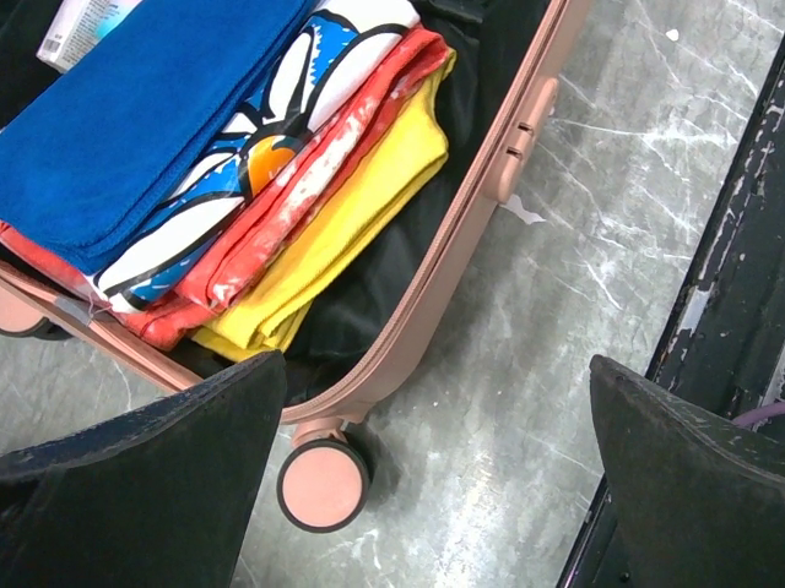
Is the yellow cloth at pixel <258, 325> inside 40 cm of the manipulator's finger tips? yep
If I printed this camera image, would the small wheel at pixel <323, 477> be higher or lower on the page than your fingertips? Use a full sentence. The small wheel at pixel <323, 477> is lower in the camera image.
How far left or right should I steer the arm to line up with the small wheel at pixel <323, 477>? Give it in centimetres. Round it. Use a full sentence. Laterally, the small wheel at pixel <323, 477> lies away from the gripper tips by 7 cm to the left.
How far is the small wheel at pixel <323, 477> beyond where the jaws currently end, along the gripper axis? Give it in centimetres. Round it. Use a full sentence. Along the gripper's pointing direction, the small wheel at pixel <323, 477> lies ahead of the fingertips by 3 cm.
